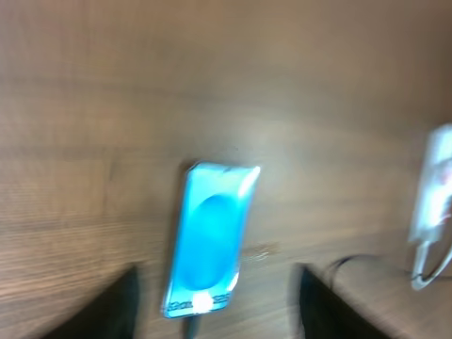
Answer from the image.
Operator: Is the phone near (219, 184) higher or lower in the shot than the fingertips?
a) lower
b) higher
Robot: b
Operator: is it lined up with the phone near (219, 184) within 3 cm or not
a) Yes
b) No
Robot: b
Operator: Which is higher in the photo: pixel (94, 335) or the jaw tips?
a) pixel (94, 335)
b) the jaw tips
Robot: b
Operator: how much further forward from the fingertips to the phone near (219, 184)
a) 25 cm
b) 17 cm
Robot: b
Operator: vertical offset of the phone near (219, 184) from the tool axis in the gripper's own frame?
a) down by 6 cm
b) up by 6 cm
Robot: a
